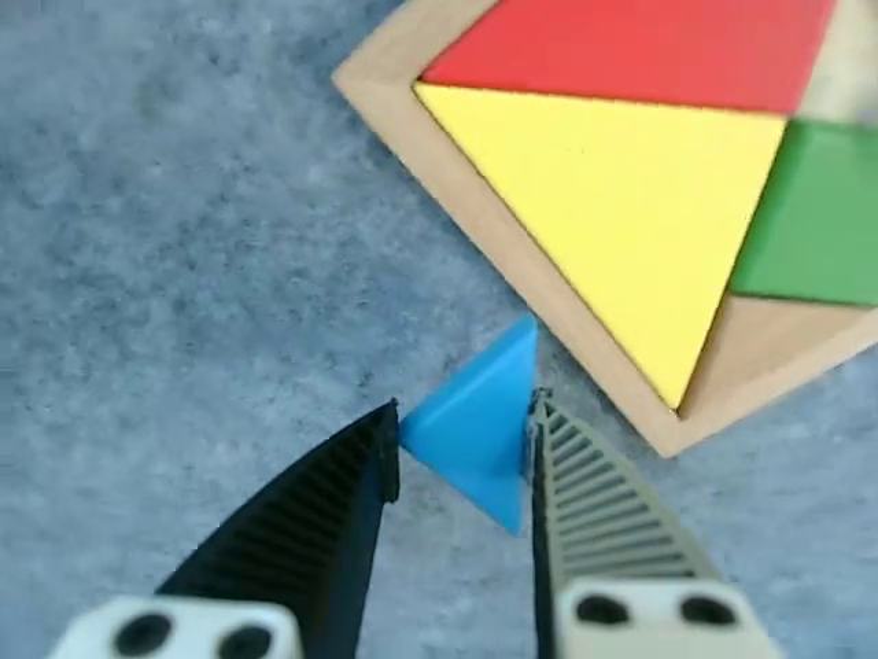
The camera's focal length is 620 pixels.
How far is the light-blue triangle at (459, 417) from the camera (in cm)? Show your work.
Physical size ~ 2.4 cm
Endpoints: (410, 413), (526, 424)
Apparent size = sqrt((526 - 410)**2 + (424 - 413)**2) = 117 px
Distance from the camera = focal length * physical size / apparent size = 620 * 2.4 / 117 = 12.7 cm
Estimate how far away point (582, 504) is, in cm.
9.6
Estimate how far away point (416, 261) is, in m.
0.136
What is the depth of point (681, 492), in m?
0.175
